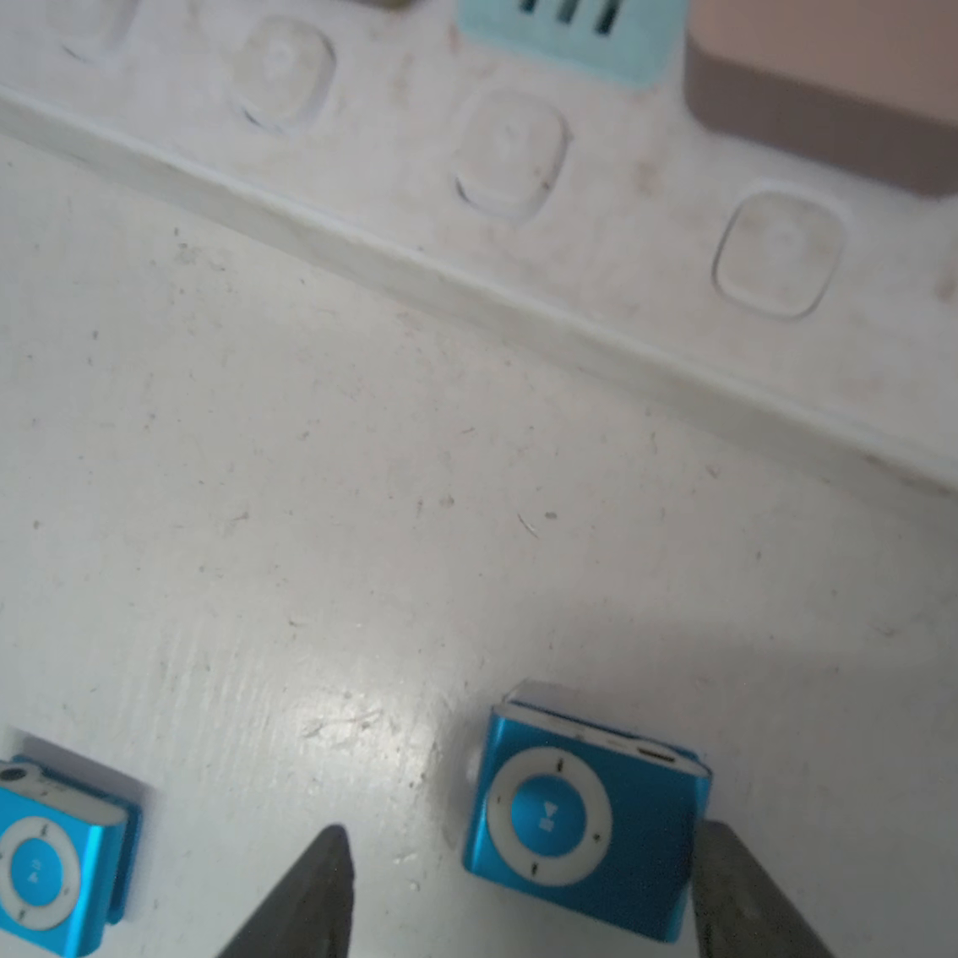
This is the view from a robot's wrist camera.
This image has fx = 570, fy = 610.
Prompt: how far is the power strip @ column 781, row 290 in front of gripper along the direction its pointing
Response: Close to 0.02 m.

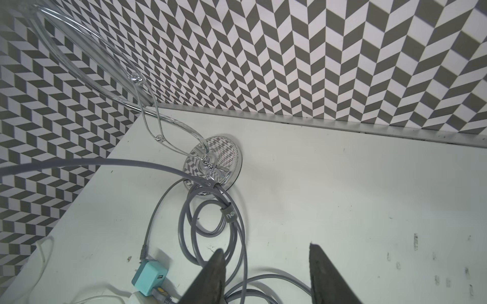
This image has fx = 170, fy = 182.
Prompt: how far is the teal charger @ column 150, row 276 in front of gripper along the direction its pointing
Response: Close to 0.11 m.

